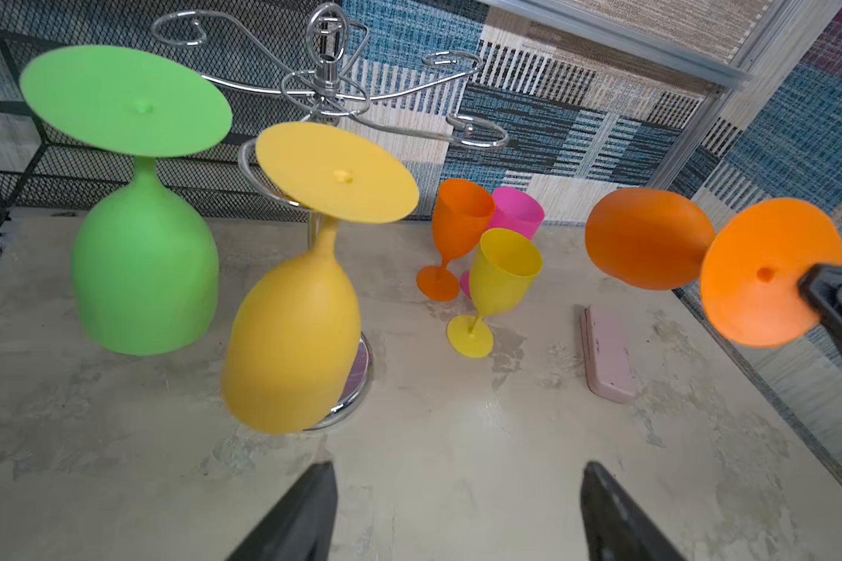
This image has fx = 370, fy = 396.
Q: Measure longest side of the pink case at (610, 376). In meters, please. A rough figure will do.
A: 0.16 m
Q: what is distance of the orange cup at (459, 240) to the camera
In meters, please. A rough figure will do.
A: 0.52 m
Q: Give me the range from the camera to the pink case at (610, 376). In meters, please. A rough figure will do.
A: 0.57 m
